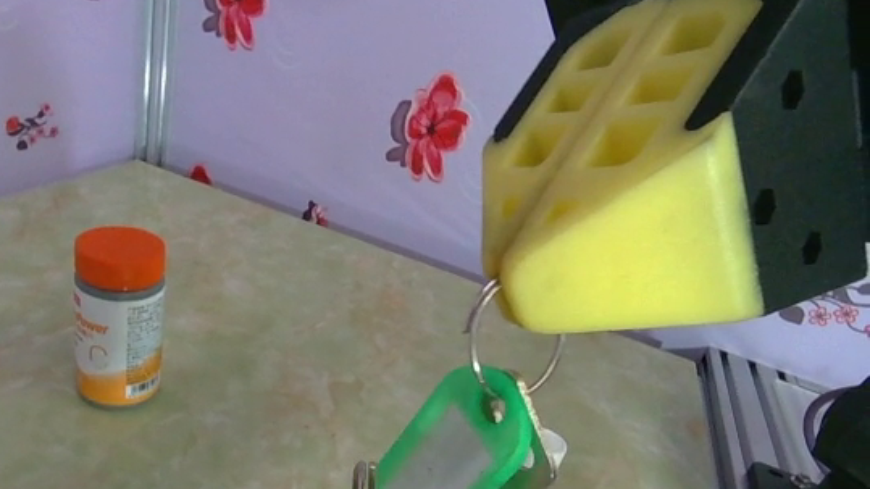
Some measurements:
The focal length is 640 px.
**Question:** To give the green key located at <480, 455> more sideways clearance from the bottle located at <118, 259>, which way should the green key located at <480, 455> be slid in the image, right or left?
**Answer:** Right.

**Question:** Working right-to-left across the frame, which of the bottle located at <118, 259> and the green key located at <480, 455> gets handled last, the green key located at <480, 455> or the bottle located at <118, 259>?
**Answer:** The bottle.

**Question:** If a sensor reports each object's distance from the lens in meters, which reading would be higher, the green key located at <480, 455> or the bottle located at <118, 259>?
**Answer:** The bottle.

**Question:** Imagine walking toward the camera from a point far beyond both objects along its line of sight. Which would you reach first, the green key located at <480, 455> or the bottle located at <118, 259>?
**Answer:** The bottle.

